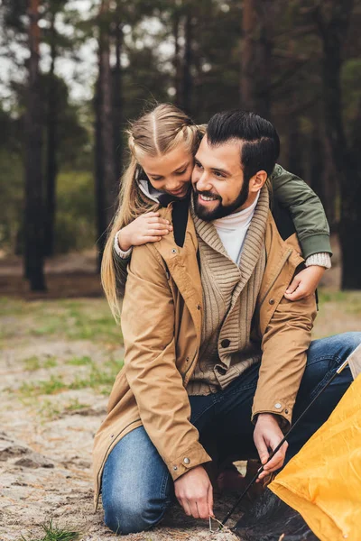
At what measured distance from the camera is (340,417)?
238 centimetres

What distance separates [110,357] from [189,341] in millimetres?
3592

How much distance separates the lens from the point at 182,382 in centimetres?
269

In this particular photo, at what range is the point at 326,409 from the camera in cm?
280

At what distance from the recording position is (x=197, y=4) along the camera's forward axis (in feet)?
42.5

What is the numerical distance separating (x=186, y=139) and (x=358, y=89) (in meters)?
12.3

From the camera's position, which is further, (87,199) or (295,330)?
(87,199)

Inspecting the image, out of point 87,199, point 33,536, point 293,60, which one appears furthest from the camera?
point 87,199

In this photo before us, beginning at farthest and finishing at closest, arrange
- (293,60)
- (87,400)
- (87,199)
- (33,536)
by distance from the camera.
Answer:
(87,199) → (293,60) → (87,400) → (33,536)

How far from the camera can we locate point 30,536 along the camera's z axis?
2455mm

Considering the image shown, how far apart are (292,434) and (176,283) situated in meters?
0.81

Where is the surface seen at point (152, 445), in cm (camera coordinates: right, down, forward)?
(-10, 66, 259)

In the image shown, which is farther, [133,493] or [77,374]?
[77,374]

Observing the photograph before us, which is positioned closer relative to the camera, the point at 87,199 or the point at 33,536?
the point at 33,536

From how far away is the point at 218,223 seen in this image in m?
2.71

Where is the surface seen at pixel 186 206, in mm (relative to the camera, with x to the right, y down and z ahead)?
(23, -254, 2750)

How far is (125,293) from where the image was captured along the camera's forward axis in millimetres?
2732

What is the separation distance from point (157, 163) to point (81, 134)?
20.4 m

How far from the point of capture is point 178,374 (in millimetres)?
2598

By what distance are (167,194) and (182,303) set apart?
18.1 inches

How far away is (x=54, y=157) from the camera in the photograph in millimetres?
22688

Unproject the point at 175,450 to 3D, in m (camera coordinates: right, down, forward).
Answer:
(-0.02, 0.65, 2.46)

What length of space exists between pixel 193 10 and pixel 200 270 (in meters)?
12.4
